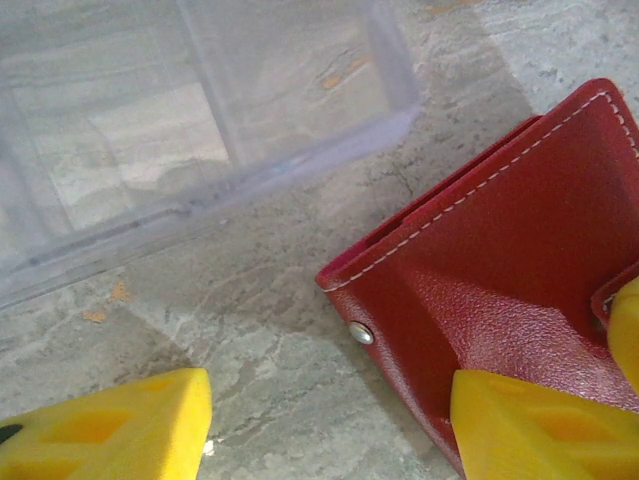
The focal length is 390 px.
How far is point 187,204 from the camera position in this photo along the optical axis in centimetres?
8.9

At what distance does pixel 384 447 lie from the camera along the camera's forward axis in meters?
0.10

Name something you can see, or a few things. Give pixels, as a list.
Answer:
- clear box [199, 120]

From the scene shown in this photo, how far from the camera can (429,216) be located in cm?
8.6

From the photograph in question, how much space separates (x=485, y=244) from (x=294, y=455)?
71 mm

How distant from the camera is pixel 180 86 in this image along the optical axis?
87mm

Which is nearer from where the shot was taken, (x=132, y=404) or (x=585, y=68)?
(x=132, y=404)

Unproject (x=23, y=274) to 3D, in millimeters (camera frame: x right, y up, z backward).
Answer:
(-66, -7, -85)

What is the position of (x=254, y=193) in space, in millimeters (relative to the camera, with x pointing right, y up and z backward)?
(-16, 11, -92)

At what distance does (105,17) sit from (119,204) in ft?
0.13

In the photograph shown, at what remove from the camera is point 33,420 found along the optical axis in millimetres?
65

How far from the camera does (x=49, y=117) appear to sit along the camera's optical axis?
0.08m

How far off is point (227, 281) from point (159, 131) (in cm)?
3.7

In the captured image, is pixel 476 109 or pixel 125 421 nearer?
pixel 125 421

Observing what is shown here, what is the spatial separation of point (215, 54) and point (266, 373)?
76 millimetres

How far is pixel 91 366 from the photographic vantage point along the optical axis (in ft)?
0.29

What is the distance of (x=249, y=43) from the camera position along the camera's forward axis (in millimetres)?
89
